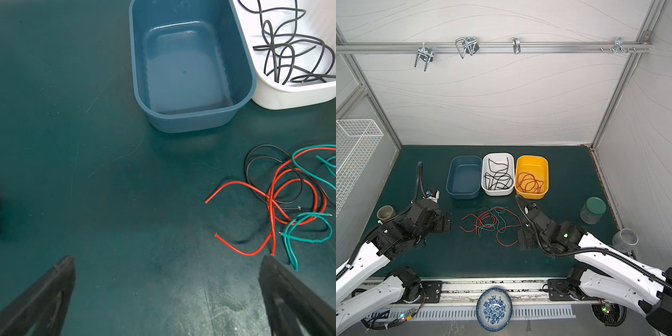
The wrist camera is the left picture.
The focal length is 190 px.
> Between the blue tub at 191,120 and the point at 142,67, which is nearer the lens?
The blue tub at 191,120.
> From the camera, how far is the point at 186,213? [centimeters] No need to be exact.
27 centimeters.
> In the actual world, the blue tub at 191,120 is how far from the point at 142,67? [centimeters] No need to be exact.
14 centimeters.
